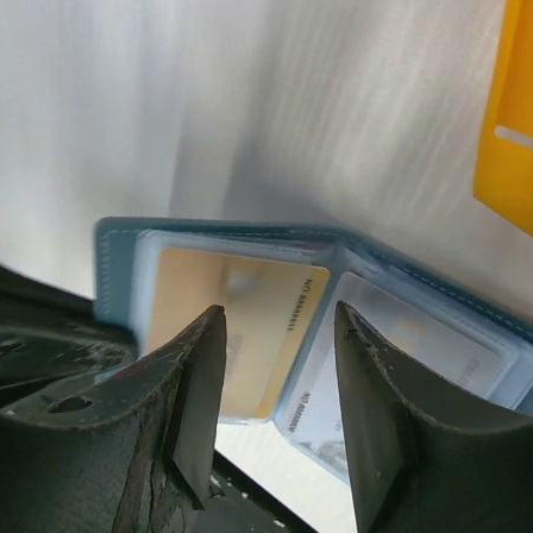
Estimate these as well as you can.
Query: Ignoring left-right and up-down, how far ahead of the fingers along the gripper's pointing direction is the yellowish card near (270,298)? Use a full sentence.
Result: Along where the gripper points, the separation between its tips and the yellowish card near (270,298) is 0.8 centimetres.
